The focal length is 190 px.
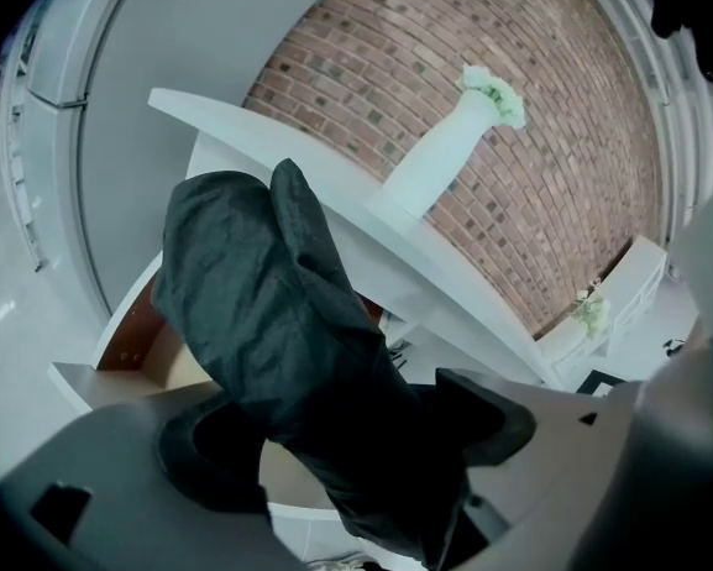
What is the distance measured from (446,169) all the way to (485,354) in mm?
311

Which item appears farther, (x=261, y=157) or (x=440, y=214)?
(x=440, y=214)

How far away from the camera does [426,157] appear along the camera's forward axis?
0.827 feet

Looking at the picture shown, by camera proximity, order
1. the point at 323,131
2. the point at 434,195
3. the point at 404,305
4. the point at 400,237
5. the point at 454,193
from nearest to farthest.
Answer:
1. the point at 400,237
2. the point at 404,305
3. the point at 434,195
4. the point at 323,131
5. the point at 454,193

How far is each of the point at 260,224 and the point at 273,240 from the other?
0.037 feet

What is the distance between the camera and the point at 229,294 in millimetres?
74

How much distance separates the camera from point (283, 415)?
0.226 ft

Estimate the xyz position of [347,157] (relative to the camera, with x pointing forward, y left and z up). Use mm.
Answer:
(569, 30, 442)

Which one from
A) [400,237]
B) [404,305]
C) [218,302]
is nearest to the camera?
[218,302]

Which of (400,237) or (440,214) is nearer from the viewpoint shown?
(400,237)

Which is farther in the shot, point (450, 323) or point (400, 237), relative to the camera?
point (450, 323)

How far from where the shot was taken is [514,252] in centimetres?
73.6

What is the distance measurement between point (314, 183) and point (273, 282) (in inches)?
2.77

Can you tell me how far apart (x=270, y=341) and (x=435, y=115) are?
30.30 inches

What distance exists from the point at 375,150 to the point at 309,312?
26.61 inches

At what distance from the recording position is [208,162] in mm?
134

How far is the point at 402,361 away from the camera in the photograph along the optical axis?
92.7 centimetres

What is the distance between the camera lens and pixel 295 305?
0.076 m

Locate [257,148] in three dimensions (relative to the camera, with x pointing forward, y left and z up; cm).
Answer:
(8.8, 5.8, 8.1)

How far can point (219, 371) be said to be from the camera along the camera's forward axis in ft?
0.229

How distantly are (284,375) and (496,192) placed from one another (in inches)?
34.71

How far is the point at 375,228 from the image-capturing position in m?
0.111

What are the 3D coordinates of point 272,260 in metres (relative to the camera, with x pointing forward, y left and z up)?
(0.077, 0.037, 0.011)
